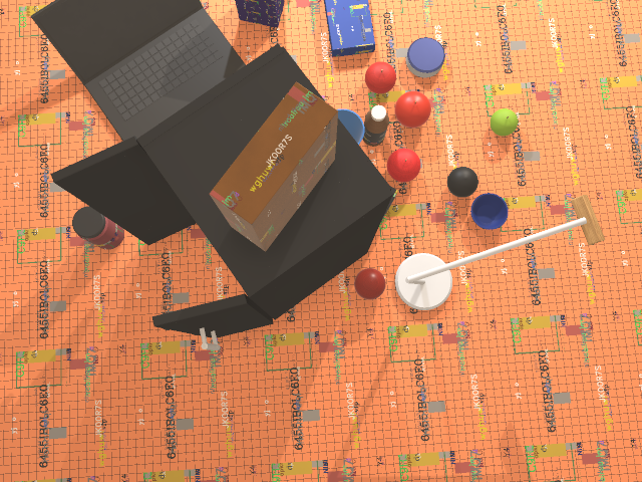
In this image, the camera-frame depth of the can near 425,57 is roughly 5.0 feet.
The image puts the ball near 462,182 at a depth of 4.8 feet.
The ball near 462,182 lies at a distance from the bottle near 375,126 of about 0.7 feet.
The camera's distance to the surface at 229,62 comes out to 5.1 feet.
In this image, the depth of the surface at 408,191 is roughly 5.0 feet.
